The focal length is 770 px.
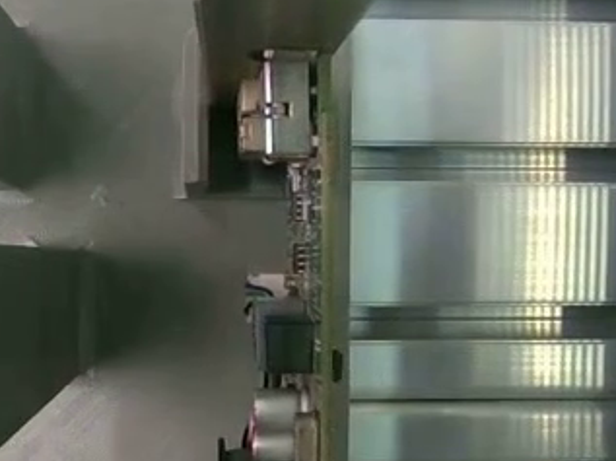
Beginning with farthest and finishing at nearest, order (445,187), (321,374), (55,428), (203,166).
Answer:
(445,187) > (55,428) > (203,166) > (321,374)

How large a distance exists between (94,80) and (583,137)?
0.122 meters

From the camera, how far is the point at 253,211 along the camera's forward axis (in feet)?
0.610

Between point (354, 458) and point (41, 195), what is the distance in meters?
0.102

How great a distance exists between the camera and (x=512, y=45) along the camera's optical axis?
20.1 cm

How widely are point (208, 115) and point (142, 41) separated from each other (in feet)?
0.153

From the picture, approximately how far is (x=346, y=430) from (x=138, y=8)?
11.6cm

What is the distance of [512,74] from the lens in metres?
0.201

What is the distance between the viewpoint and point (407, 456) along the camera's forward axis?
19.5 cm

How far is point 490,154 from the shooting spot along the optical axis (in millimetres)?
200

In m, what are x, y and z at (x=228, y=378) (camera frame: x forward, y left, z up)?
(0.184, 0.020, -0.036)

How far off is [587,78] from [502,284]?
56 millimetres

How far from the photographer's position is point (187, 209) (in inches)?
7.24

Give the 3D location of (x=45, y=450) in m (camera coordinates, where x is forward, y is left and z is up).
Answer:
(0.177, 0.064, -0.054)

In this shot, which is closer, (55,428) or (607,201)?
(55,428)

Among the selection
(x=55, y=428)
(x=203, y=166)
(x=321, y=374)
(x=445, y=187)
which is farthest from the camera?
(x=445, y=187)

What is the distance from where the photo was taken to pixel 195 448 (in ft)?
0.599

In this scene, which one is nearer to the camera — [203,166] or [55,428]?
[203,166]

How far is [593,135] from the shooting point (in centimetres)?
20.3

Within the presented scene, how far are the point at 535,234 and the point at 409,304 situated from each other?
36mm

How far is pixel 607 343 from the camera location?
202mm

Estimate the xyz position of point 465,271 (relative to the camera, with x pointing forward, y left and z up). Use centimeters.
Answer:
(19.8, -3.9, -1.1)

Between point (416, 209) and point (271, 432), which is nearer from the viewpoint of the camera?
point (271, 432)
